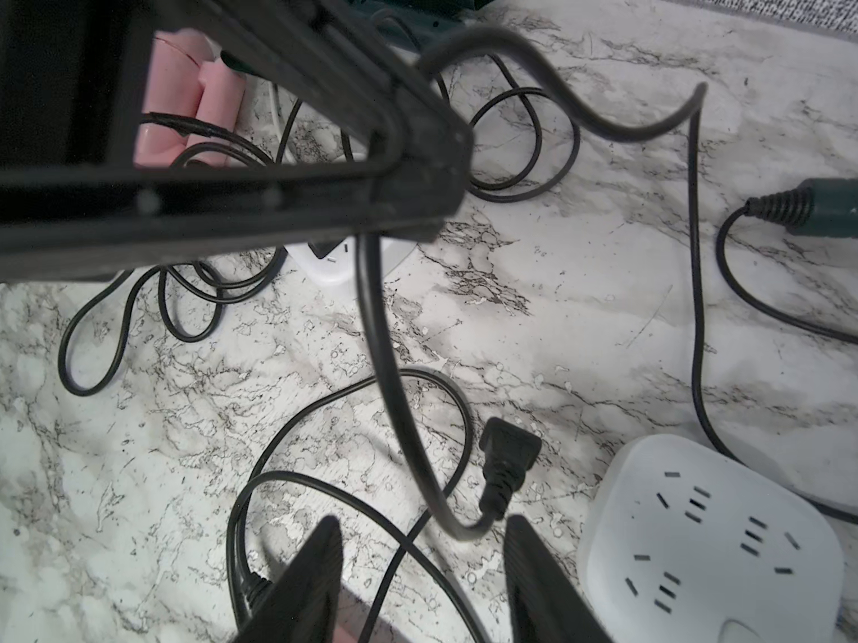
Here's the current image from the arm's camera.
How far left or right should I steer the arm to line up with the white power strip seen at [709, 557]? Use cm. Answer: 13.8 cm to the right to line up with the white power strip seen at [709, 557].
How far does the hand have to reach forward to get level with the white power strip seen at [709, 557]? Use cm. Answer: That'd be 5.6 cm.
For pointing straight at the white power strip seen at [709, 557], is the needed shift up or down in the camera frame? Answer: Go down to aim at the white power strip seen at [709, 557].
